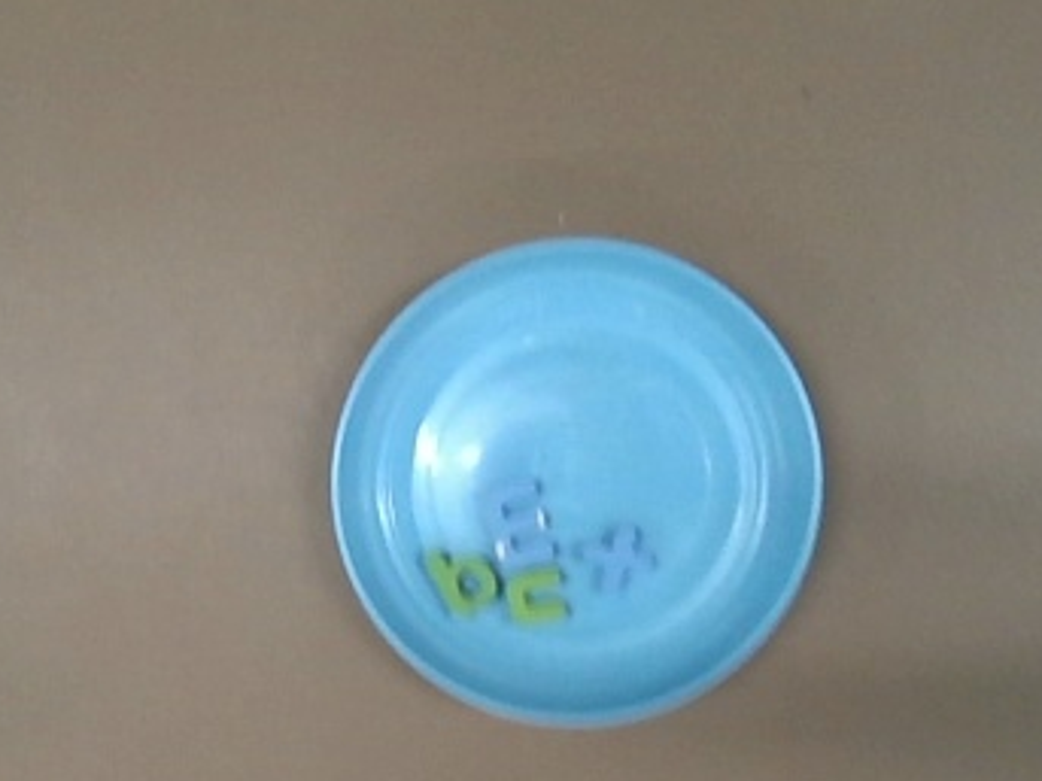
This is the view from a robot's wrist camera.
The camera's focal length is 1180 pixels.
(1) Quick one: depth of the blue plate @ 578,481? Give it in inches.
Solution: The blue plate @ 578,481 sits about 20.0 inches away.
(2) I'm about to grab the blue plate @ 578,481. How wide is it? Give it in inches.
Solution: Best guess: 7.9 inches.
